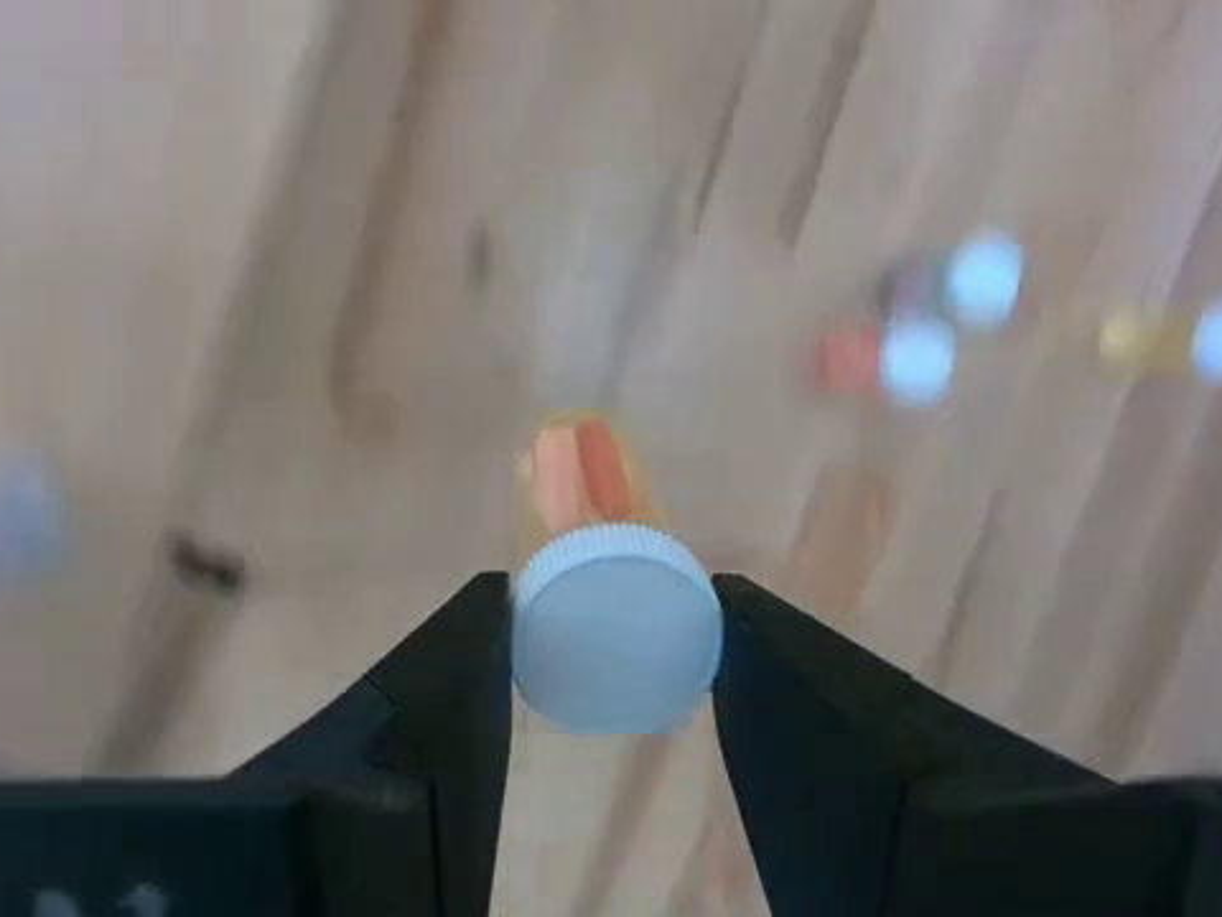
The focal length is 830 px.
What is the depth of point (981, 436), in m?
0.373
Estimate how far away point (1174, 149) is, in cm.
36.2
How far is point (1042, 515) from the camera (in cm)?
38.3
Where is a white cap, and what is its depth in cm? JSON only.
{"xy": [617, 607], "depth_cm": 9.8}
